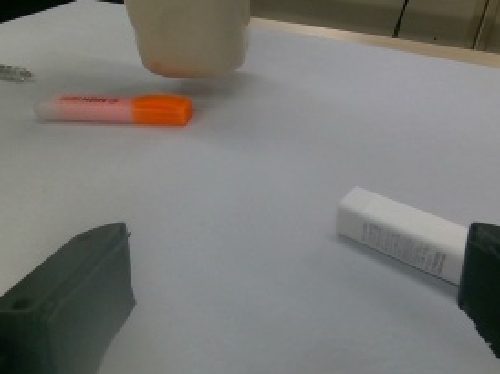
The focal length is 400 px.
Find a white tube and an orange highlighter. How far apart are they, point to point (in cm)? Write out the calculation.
White tube: pixel (402, 236), depth ≈ 17.4 cm
Orange highlighter: pixel (117, 110), depth ≈ 29.1 cm
Offset in the image plane ≈ 18.9 cm
Depth offset = 29.1 - 17.4 = 11.7 cm
Straight-line distance = √(offset in the image plane² + depth offset²) = √(18.9² + 11.7²) = 22.2 cm
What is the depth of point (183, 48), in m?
0.29
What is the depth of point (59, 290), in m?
0.07
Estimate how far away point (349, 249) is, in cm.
19.4
